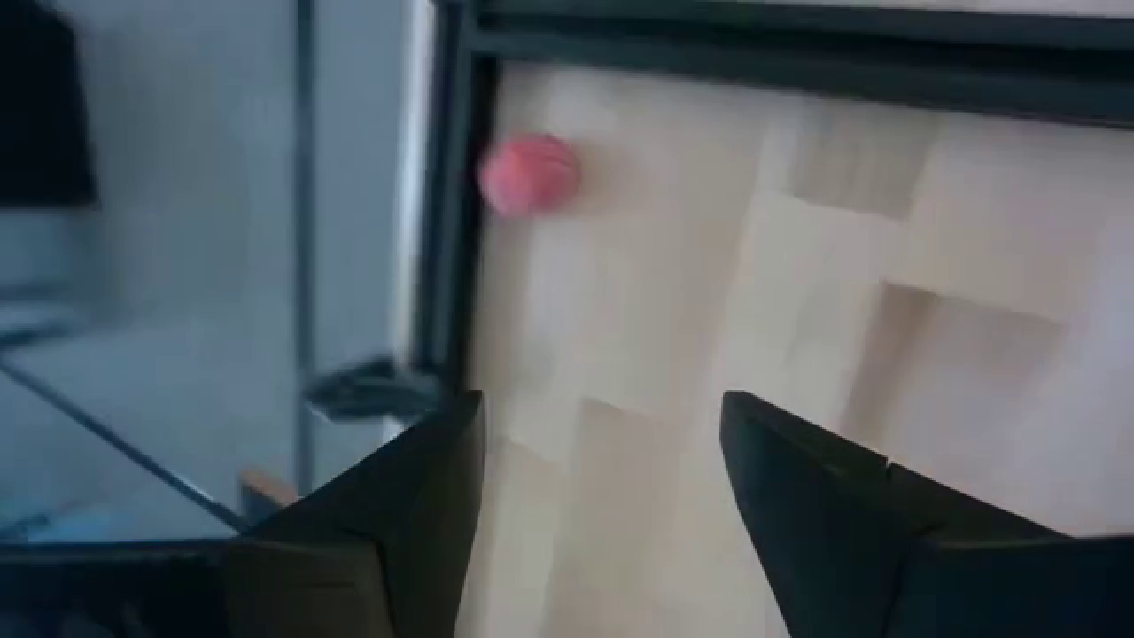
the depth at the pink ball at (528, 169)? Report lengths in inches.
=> 7.6in.
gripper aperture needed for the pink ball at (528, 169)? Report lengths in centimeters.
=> Something like 3.5cm.
